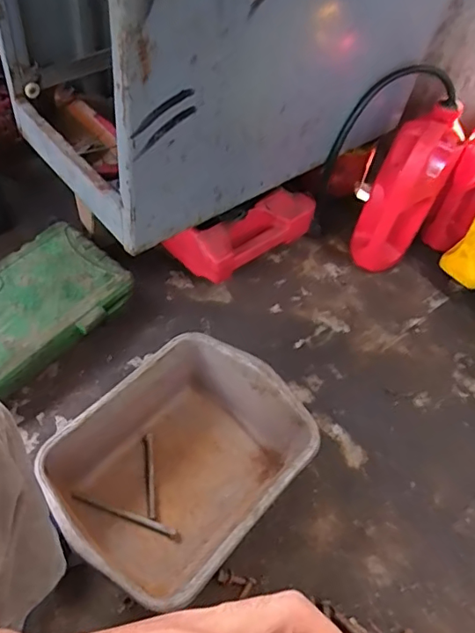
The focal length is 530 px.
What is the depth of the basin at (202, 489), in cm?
74.7
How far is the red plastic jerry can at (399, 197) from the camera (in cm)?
101.5
